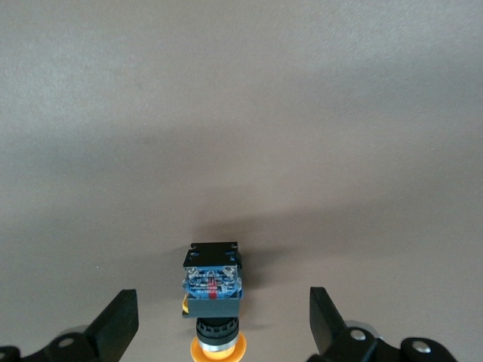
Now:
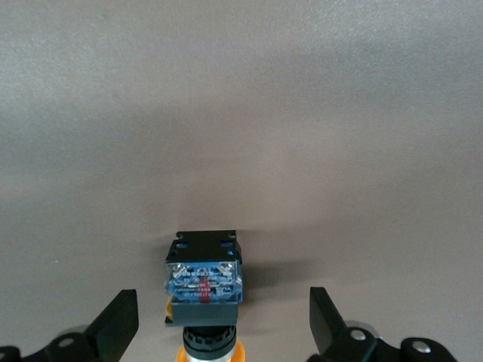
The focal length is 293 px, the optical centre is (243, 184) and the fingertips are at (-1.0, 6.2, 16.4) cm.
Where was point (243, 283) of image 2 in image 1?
[242, 282]
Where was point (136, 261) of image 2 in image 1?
[158, 264]
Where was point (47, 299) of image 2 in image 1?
[89, 297]
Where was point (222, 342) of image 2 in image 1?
[227, 331]
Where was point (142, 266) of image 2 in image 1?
[164, 268]
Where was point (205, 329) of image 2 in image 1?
[213, 320]
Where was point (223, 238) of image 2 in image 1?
[227, 248]
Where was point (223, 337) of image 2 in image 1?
[227, 327]
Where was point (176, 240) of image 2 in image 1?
[190, 250]
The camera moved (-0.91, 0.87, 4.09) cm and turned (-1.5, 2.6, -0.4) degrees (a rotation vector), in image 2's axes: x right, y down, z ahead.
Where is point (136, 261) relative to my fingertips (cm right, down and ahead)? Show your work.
Match in image 1: (158, 264)
Lens distortion: small
With the camera's turn undone = (158, 264) rotated by (1.5, -2.6, 0.4) degrees = (143, 256)
Parallax in x = 143 − 136 = 7 px, too small to triangulate
Estimated depth ≈ 16.2 cm
Right of the camera = (x − centre x) × depth / focal length = (136 − 243) × 16.2 / 293 = -5.9 cm
Down from the camera = (y − centre y) × depth / focal length = (261 − 184) × 16.2 / 293 = 4.3 cm
Offset = (right, down, depth) − fingertips = (-5.9, 4.3, 16.2) − (-1.0, 6.2, 16.4) = (-4.9, -1.9, -0.2) cm
If I closed now, would that point be between the fingertips? no
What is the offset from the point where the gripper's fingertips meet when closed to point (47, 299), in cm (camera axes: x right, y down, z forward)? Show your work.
Match in image 1: (89, 297)
Lens distortion: small
With the camera's turn undone = (89, 297) rotated by (1.5, -2.6, 0.4) degrees = (72, 290)
Parallax in x = 72 − 47 = 25 px
Pixels from centre = 72 − 243 = -171 px
Depth = (focal length × move right − pixels from centre × move ahead) / parallax = (293 × (-0.91) − (-171) × 4.09) / 25 = (-266.63 − (-699.39)) / 25 = 432.76 / 25 = 17.3 cm
Right of the camera ≈ -11.7 cm
Down from the camera ≈ 6.9 cm
Offset = (right, down, depth) − fingertips = (-11.7, 6.9, 17.3) − (-1.0, 6.2, 16.4) = (-10.7, 0.7, 0.9) cm
If I closed now, would that point be between the fingertips? no
